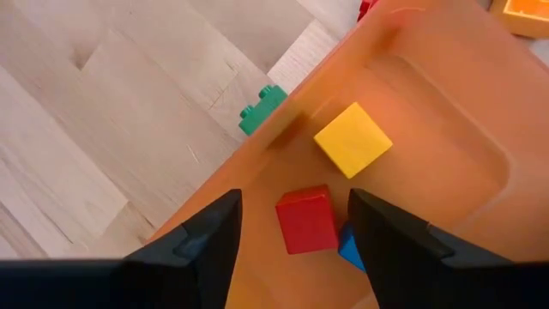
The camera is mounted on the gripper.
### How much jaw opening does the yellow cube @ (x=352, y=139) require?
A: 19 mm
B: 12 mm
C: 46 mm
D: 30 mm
D: 30 mm

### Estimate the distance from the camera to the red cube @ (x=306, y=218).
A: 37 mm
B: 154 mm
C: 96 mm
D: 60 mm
B: 154 mm

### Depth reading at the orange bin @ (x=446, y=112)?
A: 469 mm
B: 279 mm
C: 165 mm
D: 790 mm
C: 165 mm

